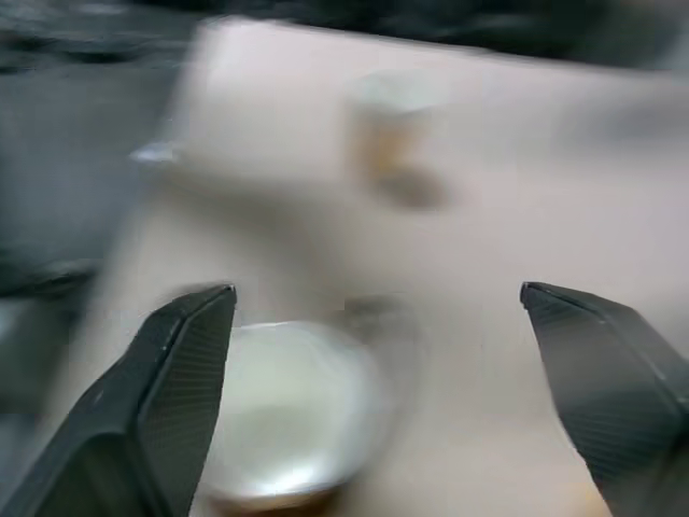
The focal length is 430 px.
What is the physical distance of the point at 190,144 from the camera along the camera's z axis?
417 millimetres

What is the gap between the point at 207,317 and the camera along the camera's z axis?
0.083 metres

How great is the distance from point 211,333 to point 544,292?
71 millimetres

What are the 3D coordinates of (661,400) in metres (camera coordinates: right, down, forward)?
(0.047, 0.021, 0.061)

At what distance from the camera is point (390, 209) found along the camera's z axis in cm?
39.4

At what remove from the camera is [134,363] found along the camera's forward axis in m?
0.065

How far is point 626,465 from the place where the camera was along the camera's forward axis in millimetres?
67

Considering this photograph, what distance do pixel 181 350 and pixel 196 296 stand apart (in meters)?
0.022

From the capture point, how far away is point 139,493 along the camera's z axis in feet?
0.196

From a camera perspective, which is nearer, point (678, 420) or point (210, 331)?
point (678, 420)

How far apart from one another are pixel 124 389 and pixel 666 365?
8.1 centimetres

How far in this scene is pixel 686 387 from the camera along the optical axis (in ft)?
0.199

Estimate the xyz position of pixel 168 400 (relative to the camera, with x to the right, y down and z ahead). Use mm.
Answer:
(-26, 21, 64)

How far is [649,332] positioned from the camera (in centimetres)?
7.1

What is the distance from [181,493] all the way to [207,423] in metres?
0.013

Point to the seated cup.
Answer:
(284, 415)
